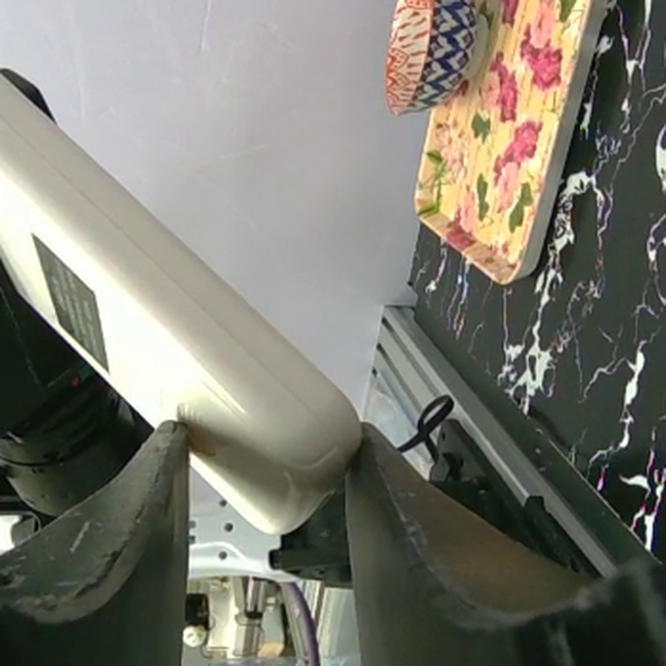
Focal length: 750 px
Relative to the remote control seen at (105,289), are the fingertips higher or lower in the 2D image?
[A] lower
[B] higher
A
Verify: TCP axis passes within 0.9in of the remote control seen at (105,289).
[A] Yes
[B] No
B
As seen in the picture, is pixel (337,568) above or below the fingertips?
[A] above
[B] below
B
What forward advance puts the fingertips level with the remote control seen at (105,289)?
0.007m
